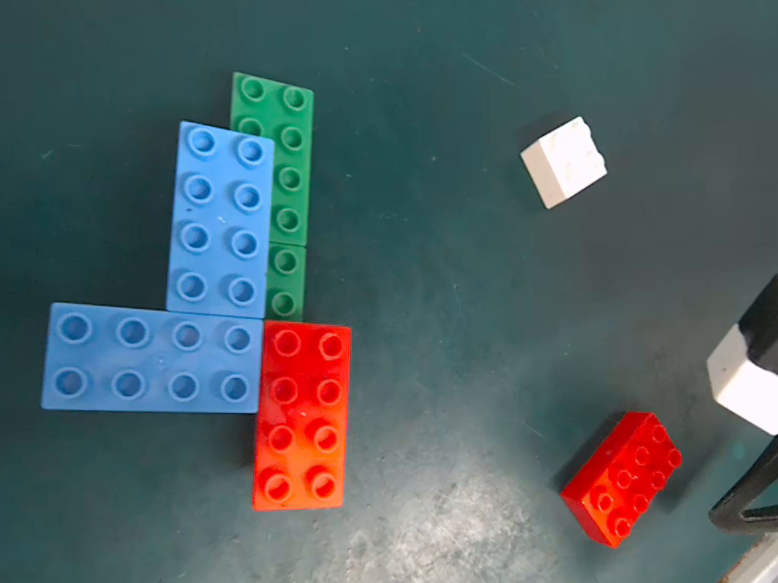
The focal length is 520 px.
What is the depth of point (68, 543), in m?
0.189
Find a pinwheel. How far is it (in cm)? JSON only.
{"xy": [228, 300], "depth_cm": 18.0}
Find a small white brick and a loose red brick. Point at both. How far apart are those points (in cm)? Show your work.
Small white brick: at (563, 161), depth ≈ 26.8 cm
Loose red brick: at (622, 478), depth ≈ 26.8 cm
Difference in the image plane ≈ 15.5 cm
Depth difference = 26.8 - 26.8 = 0.0 cm
Total distance = sqrt(difference in the image plane^2 + depth difference^2) = sqrt(15.5^2 + 0.0^2) = 15.5 cm
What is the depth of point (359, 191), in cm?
24.3
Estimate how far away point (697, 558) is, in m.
0.311
